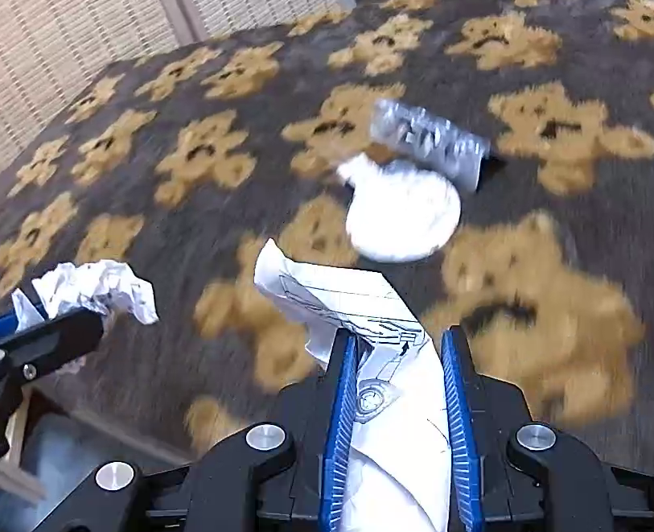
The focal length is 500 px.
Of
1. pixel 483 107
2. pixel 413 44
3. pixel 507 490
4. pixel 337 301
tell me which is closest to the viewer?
pixel 507 490

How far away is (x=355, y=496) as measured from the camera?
93 millimetres

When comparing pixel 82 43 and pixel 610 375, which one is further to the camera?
pixel 82 43

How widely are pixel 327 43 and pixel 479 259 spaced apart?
376 mm

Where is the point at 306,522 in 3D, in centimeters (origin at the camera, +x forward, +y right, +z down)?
(6.5, -0.4, 3.7)

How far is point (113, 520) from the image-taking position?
0.194 feet

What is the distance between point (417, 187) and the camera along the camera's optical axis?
310 mm

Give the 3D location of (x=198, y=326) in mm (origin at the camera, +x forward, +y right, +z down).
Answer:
(297, -80, 38)

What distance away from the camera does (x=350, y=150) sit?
36.8 cm

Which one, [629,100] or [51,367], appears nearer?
[51,367]

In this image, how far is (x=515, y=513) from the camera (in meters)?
0.061

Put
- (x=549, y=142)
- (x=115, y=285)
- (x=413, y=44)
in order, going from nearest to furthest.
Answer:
(x=115, y=285) < (x=549, y=142) < (x=413, y=44)

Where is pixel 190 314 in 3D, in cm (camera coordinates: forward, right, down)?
(30.6, -8.7, 3.1)

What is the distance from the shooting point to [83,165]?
524mm

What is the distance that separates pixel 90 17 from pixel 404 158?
730mm

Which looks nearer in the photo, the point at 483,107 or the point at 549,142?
the point at 549,142

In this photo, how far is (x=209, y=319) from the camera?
298 mm

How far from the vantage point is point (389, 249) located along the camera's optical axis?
287 mm

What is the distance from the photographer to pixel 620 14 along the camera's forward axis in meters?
0.397

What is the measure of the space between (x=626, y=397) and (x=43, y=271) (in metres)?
0.449

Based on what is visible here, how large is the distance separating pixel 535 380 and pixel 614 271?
0.246 ft

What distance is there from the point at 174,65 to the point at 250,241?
0.446 meters

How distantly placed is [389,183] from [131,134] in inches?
14.00
